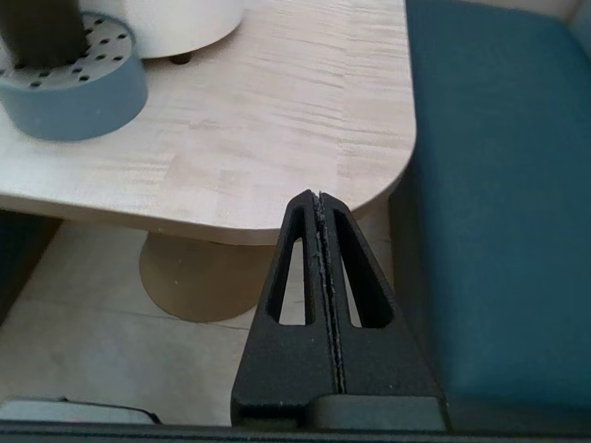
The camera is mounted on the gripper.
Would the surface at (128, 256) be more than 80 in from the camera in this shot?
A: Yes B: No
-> B
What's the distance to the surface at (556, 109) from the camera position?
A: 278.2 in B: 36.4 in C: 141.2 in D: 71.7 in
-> B
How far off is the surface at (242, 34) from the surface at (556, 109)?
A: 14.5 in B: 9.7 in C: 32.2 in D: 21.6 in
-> C
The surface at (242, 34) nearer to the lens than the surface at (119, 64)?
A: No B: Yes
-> A
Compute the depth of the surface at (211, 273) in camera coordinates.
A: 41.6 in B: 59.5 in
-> A
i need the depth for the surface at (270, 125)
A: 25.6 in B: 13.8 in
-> B
